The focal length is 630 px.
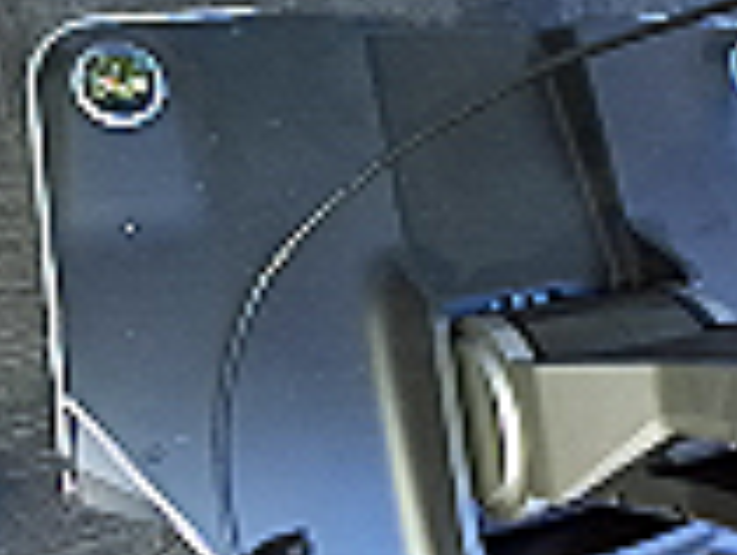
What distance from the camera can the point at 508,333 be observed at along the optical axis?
1.252 feet

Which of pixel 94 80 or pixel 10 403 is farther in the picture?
pixel 10 403

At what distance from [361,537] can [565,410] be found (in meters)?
0.166

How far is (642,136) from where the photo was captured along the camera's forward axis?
0.528 meters

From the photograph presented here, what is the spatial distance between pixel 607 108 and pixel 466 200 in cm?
14.6

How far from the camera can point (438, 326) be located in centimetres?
41.3

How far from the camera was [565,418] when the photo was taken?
13.02 inches

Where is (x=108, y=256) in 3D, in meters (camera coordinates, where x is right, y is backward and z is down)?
(-0.161, -0.397, -0.013)

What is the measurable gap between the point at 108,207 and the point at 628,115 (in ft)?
1.357

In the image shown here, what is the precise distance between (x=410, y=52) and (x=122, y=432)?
0.366 m

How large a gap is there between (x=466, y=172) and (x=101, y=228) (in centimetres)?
27.6

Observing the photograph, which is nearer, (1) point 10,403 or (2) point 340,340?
(2) point 340,340

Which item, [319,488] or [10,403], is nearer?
[319,488]

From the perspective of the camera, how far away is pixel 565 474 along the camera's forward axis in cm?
33.3

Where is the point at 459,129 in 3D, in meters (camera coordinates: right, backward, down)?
(0.076, -0.519, -0.121)

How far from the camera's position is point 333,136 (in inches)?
17.86

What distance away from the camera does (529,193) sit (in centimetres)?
52.2

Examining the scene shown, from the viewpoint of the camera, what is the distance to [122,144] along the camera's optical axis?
412 millimetres

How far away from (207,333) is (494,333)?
0.594ft

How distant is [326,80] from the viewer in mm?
462

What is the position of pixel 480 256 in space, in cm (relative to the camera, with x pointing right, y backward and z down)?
(8.9, -49.4, -1.6)
